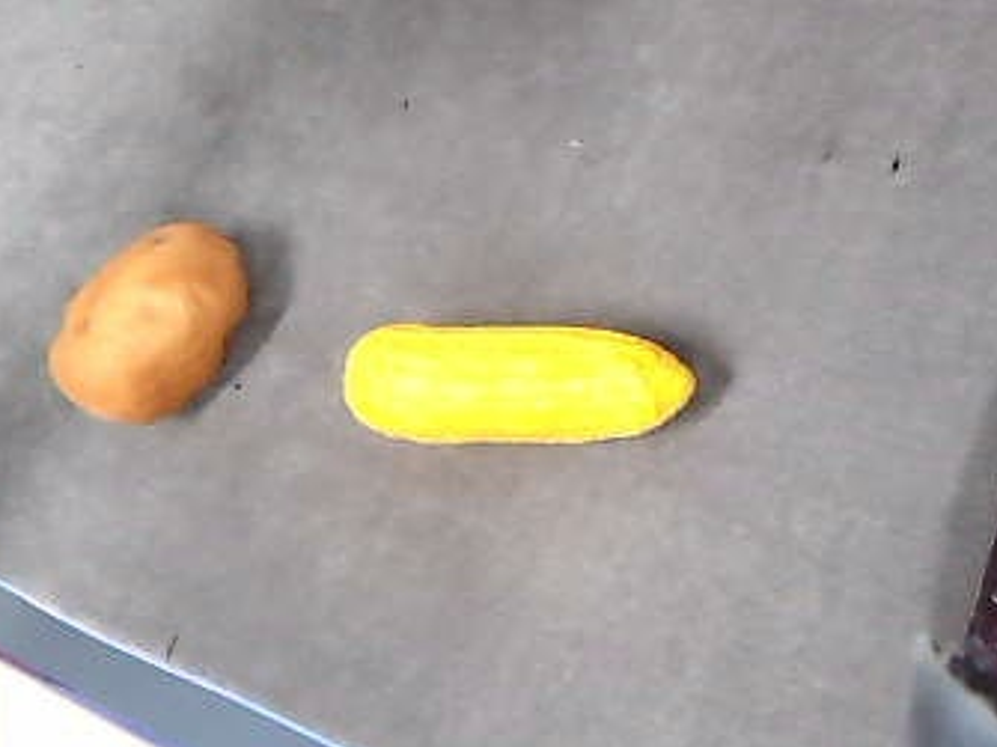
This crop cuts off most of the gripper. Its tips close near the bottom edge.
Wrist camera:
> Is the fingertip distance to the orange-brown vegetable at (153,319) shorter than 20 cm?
no
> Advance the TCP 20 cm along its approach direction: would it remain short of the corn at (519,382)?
yes
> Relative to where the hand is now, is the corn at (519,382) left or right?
right
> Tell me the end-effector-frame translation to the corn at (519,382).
right by 1.9 cm / down by 8.1 cm / forward by 32.8 cm
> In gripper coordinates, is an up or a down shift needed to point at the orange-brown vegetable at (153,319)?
down
